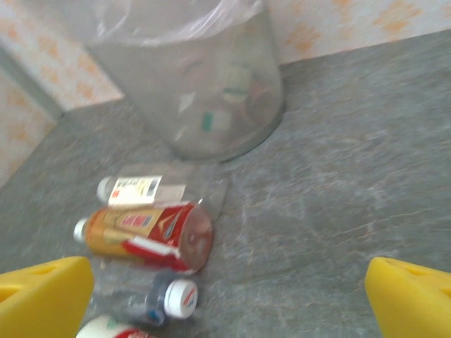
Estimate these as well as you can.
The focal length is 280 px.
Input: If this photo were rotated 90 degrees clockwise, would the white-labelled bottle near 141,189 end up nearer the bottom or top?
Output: top
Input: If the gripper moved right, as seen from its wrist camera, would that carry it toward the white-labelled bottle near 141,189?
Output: no
